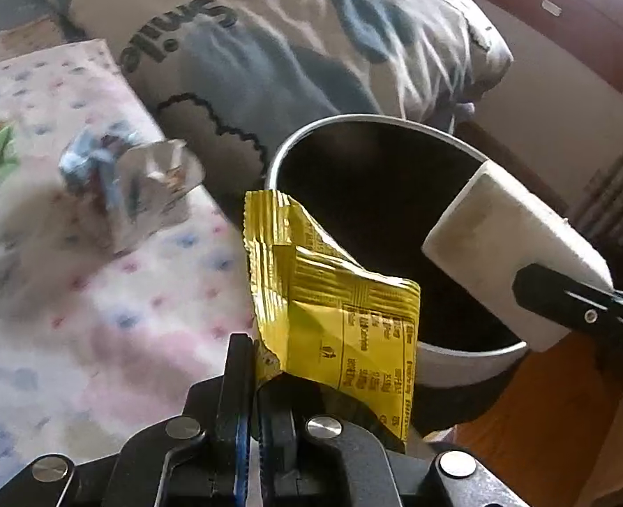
[request] So is the bed seen at [3, 308] further from the camera than 0.3 meters, would you say?
[reply] No
[request] Point to the crumpled silver wrapper, then give the depth in m.
[reply] [135, 182], 0.181 meters
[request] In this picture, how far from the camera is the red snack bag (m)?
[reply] Not in frame
[request] Find the yellow wrapper. Give the pixel, then the depth in m.
[reply] [328, 294], 0.105 meters
